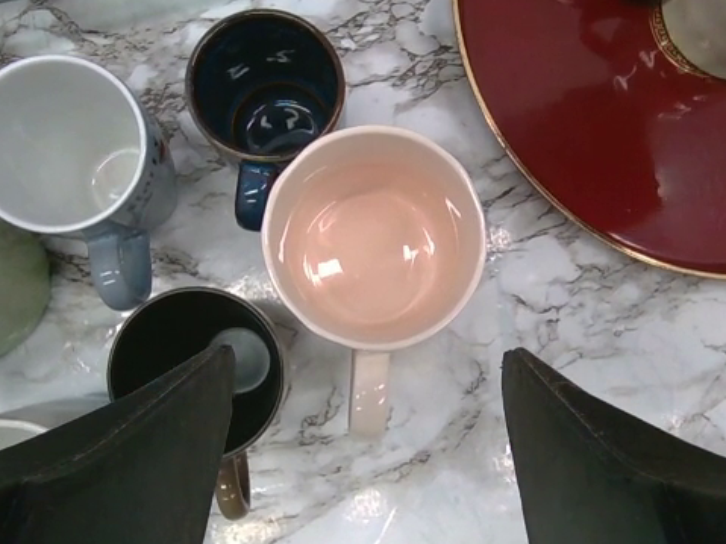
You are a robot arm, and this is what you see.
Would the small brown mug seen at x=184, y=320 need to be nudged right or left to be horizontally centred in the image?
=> right
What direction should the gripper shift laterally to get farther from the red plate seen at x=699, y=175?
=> left
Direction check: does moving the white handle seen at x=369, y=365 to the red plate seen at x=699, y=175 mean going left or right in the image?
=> right
